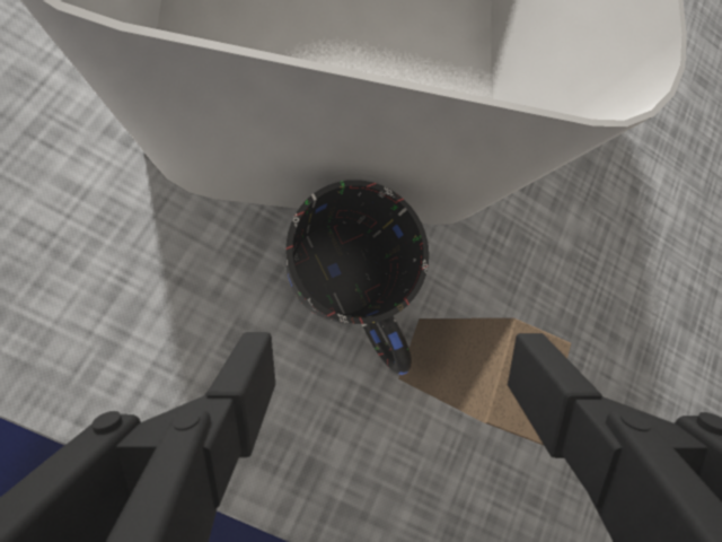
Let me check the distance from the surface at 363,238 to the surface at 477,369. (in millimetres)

Approx. 133 millimeters.

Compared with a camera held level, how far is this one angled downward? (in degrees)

Approx. 75 degrees.

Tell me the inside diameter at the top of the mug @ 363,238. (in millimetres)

Approx. 73 millimeters.

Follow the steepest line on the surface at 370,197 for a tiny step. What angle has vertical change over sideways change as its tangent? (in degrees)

Approx. 90 degrees.

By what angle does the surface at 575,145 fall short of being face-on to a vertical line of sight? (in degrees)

Approx. 90 degrees.

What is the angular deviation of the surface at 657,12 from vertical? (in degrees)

Approx. 0 degrees.

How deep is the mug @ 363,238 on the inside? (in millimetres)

Approx. 76 millimeters.

